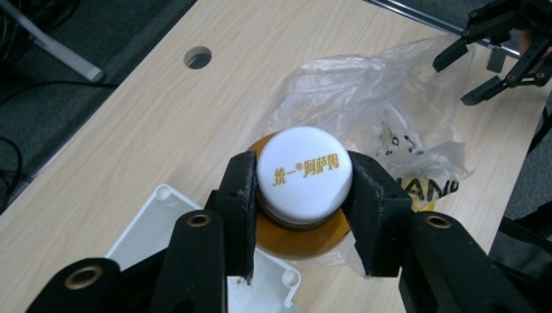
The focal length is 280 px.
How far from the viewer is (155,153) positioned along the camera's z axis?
0.432m

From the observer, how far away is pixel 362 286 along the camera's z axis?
0.349 metres

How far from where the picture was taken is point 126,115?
45.9 cm

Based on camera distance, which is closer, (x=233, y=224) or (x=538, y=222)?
(x=233, y=224)

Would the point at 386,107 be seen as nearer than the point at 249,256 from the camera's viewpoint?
No

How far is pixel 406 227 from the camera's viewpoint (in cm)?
7.4

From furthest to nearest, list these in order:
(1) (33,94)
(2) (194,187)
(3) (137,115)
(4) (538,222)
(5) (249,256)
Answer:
1. (1) (33,94)
2. (4) (538,222)
3. (3) (137,115)
4. (2) (194,187)
5. (5) (249,256)

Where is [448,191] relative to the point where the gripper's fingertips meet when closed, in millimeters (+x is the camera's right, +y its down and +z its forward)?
(187, 32, 207)

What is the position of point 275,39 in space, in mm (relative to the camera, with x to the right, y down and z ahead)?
(-1, -203, 490)

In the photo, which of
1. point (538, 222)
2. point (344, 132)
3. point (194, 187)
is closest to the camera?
point (344, 132)

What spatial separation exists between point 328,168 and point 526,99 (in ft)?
1.609

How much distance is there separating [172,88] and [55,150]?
114.3 cm

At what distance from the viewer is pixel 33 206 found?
0.418 m

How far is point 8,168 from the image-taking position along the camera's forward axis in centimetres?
124.9

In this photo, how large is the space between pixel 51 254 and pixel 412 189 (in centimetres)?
48.5

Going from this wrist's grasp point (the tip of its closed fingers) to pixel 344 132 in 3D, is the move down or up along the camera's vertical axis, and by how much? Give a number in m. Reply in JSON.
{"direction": "up", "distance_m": 0.040}

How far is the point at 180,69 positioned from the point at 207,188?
21.9 cm

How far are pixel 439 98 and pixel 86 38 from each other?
1700 millimetres

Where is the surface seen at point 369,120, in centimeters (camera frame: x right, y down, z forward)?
(12.5, -4.9, 38.1)

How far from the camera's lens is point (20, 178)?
1233mm

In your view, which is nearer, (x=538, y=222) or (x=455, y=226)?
(x=455, y=226)

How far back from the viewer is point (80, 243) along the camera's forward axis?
39.4 centimetres

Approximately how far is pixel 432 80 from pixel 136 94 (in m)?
0.474

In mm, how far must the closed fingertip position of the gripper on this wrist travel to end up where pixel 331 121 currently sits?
269

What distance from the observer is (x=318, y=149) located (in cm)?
9.4

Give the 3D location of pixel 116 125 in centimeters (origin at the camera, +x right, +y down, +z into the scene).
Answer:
(-25.8, -5.0, 45.4)

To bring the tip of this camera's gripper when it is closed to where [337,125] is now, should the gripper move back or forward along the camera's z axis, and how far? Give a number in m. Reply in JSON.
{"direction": "forward", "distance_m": 0.257}
